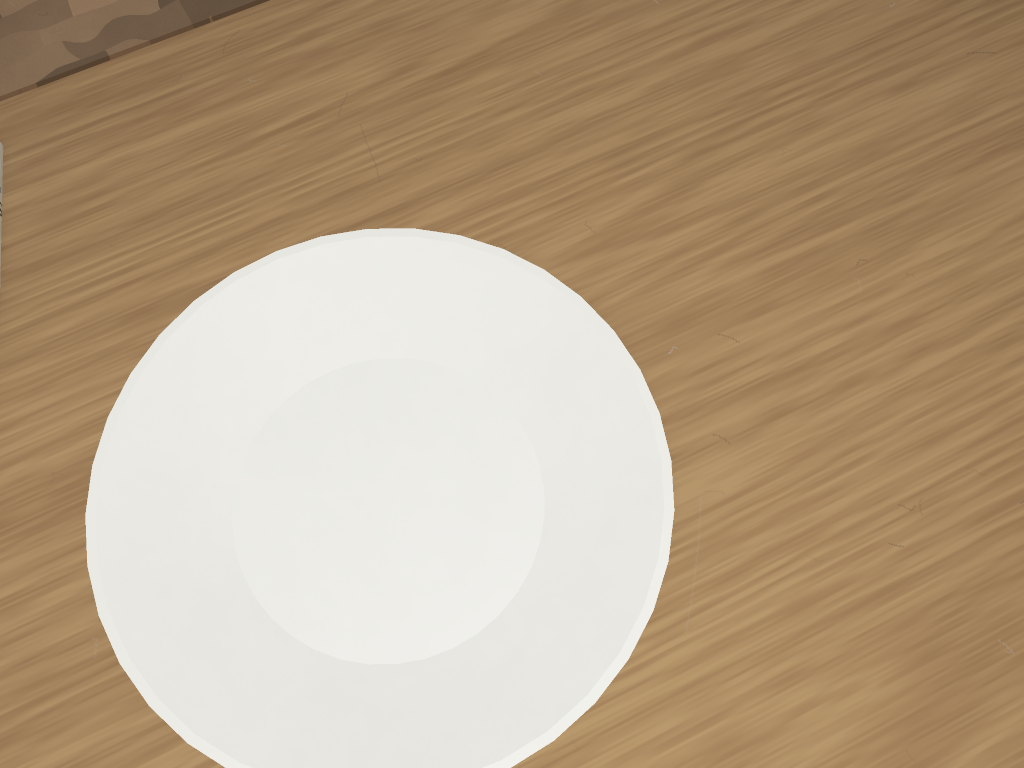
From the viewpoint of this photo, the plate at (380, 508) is 13 inches away.
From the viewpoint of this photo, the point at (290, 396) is 13 inches away.
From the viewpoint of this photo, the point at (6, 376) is 14 inches away.
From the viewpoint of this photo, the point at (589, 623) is 12 inches away.
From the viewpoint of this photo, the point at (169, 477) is 13 inches away.
